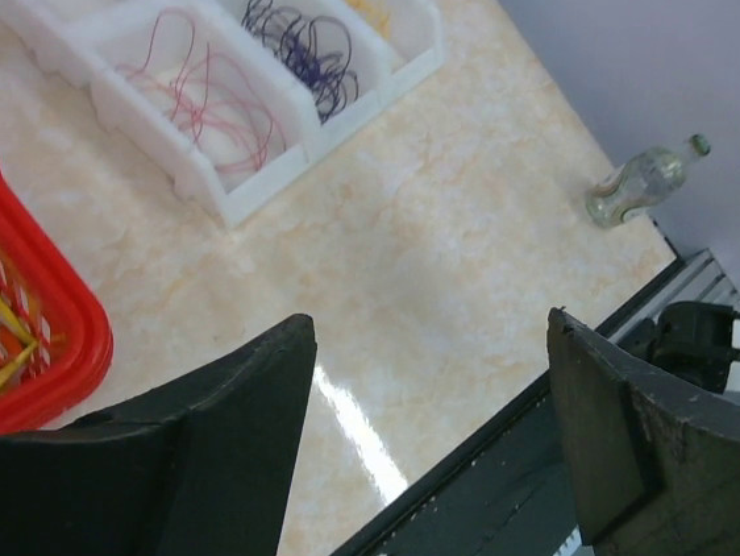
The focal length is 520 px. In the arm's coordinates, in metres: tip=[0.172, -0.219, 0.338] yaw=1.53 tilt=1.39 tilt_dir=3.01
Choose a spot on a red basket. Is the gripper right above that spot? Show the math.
Red basket: at (45, 294)
Where the gripper would land: (250, 459)
Gap right in the picture ≈ -0.113 m
Gap up in the picture ≈ 0.019 m
Picture right, in the arm's axes = (cos(yaw), sin(yaw)) = (cos(1.53), sin(1.53)) = (0.041, 0.999)
Picture up, in the arm's axes = (-sin(yaw), cos(yaw)) = (-0.999, 0.041)
Move = gap right * picture right + gap up * picture up = -0.113 * (0.041, 0.999) + 0.019 * (-0.999, 0.041) = (-0.024, -0.112) m
New position = tip + move = (0.172, -0.219) + (-0.024, -0.112) = (0.148, -0.331) m
Length of the move = sqrt((-0.024)^2 + (-0.112)^2) = 0.115 m
Lined up (within 0.02 m)? 0.115 >= 0.02, so no
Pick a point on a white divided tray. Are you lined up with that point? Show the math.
White divided tray: at (131, 20)
Where the gripper would land: (250, 459)
Gap right in the picture ≈ -0.167 m
Gap up in the picture ≈ 0.323 m
Picture right, in the arm's axes = (cos(yaw), sin(yaw)) = (cos(1.53), sin(1.53)) = (0.041, 0.999)
Picture up, in the arm's axes = (-sin(yaw), cos(yaw)) = (-0.999, 0.041)
Move = gap right * picture right + gap up * picture up = -0.167 * (0.041, 0.999) + 0.323 * (-0.999, 0.041) = (-0.330, -0.154) m
New position = tip + move = (0.172, -0.219) + (-0.330, -0.154) = (-0.158, -0.373) m
Length of the move = sqrt((-0.330)^2 + (-0.154)^2) = 0.364 m
Lined up (within 0.02 m)? 0.364 >= 0.02, so no
